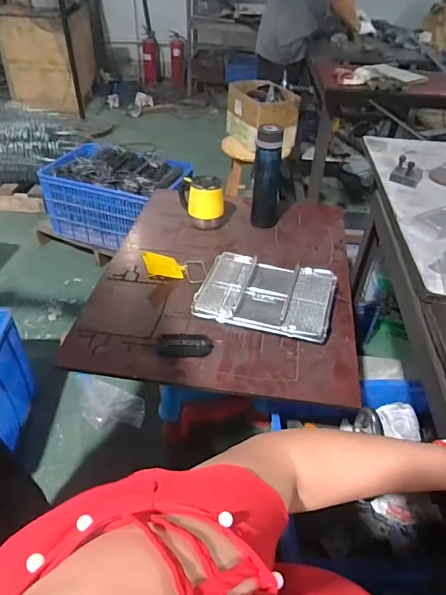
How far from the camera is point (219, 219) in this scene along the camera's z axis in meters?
1.361

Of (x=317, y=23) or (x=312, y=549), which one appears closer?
(x=312, y=549)

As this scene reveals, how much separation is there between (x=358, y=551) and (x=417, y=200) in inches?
32.58

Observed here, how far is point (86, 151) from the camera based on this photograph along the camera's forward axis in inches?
85.34

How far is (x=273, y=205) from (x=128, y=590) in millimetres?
1236

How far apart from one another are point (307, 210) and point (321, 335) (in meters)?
0.643

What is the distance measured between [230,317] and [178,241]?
420 millimetres

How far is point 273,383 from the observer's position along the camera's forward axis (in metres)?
0.904

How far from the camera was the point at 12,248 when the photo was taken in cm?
226.8

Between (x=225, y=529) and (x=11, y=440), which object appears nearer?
(x=225, y=529)

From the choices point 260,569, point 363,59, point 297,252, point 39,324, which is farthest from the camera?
point 363,59

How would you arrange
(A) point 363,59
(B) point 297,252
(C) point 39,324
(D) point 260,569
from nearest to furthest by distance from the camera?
(D) point 260,569
(B) point 297,252
(C) point 39,324
(A) point 363,59

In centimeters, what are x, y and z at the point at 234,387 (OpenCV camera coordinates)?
(2.3, 18.4, 89.8)

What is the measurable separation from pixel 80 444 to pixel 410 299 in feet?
3.723

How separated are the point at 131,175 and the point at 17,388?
105.5 centimetres

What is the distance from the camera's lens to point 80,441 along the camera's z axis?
1448 mm

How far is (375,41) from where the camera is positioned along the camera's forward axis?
242.3cm

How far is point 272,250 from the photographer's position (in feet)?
4.233

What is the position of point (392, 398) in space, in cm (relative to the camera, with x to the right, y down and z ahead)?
(49.3, 29.4, 127.3)

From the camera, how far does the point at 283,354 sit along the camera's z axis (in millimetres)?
969

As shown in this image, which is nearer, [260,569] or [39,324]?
[260,569]

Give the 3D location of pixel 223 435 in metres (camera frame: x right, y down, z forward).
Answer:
(0.003, 0.465, 1.482)

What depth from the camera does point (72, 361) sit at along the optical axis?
36.58 inches
